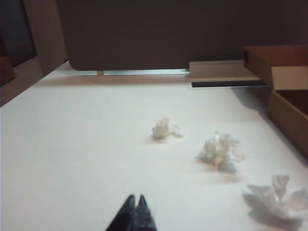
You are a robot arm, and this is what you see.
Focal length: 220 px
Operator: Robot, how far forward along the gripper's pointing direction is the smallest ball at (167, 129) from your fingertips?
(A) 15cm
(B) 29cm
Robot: B
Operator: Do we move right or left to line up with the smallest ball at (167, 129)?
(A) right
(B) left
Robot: A
